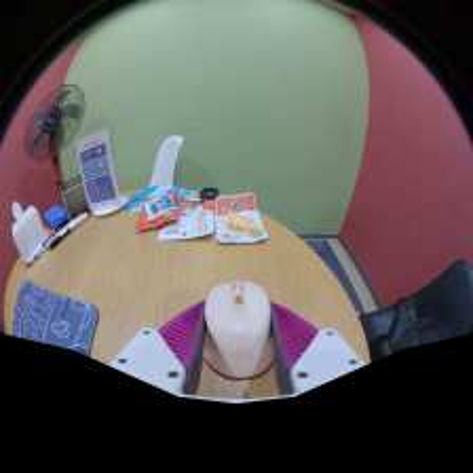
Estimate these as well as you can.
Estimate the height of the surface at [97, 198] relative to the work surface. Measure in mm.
43
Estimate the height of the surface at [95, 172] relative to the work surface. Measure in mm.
107
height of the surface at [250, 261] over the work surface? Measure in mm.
0
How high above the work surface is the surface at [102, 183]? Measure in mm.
76
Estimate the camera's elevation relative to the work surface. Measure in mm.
191
